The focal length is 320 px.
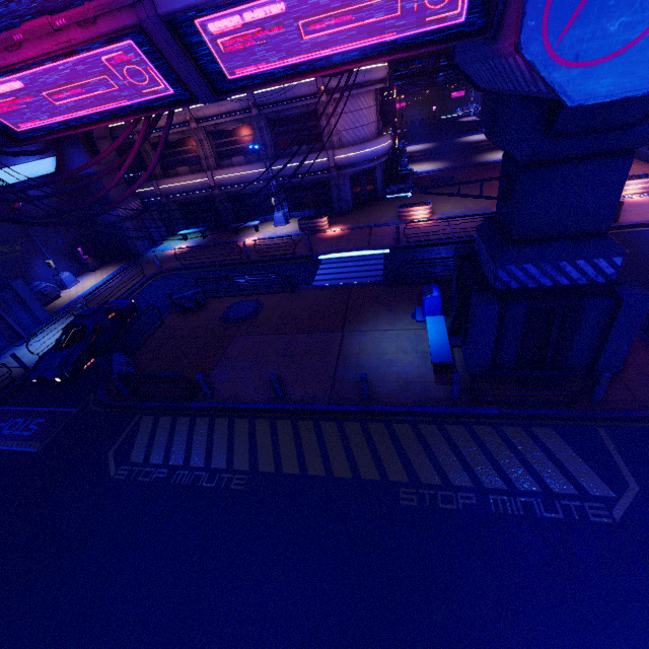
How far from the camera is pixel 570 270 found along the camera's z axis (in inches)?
332

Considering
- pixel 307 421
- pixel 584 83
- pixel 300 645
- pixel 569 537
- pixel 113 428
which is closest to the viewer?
pixel 584 83

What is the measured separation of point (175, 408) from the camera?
1175cm

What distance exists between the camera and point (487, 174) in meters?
27.8

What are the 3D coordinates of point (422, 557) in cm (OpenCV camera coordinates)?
(208, 495, 690)

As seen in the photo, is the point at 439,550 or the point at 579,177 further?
the point at 579,177

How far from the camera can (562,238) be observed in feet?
27.2

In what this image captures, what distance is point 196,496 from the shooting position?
29.3 feet

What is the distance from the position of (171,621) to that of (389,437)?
639 cm

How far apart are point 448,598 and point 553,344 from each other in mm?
6673

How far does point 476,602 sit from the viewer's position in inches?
243

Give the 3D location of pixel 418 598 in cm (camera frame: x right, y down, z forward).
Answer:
(184, 538, 636)

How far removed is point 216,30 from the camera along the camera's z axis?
4938mm

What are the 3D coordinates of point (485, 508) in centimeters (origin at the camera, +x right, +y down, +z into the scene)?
(368, 422, 743)

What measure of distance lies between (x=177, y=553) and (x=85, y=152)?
1045 inches

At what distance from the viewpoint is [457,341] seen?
11.6 meters

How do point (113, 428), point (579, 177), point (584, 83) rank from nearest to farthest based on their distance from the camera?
1. point (584, 83)
2. point (579, 177)
3. point (113, 428)

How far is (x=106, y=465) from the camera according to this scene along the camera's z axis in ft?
33.8

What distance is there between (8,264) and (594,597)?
3052 centimetres

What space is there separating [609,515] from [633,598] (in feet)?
4.81

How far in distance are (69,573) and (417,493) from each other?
869 cm

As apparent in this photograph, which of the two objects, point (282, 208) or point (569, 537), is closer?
point (569, 537)

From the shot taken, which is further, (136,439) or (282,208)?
(282,208)
